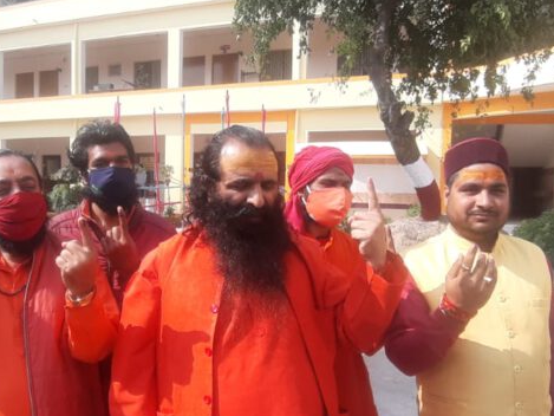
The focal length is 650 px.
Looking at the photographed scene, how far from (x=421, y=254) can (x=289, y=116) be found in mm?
16541

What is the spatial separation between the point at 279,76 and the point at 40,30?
843cm

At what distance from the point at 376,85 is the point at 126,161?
208 inches

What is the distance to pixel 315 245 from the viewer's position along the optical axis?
2104 millimetres

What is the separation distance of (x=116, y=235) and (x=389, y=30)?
5888mm

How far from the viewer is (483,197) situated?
7.24 ft

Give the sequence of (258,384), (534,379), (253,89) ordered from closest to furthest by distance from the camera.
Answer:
(258,384)
(534,379)
(253,89)

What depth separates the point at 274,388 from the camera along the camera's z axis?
180cm

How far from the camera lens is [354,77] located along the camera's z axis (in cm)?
1750

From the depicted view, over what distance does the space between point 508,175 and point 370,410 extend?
93cm

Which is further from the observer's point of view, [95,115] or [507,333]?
[95,115]

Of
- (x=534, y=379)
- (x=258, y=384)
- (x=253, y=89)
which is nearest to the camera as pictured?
(x=258, y=384)

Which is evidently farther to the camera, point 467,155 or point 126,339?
point 467,155

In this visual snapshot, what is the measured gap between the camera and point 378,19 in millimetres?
7353

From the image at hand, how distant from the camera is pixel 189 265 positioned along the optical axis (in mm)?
1923

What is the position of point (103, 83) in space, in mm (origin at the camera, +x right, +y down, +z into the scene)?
(-5919, -4254, 21660)

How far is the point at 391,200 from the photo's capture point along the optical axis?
57.4 ft

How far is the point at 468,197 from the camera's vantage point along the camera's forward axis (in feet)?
7.33

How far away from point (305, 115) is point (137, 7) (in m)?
6.31

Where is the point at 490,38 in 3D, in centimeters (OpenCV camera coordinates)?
(211, -169, 686)

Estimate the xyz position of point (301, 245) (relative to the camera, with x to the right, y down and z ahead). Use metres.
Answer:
(0.07, 0.12, 2.03)

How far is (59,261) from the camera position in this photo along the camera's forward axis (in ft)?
5.79
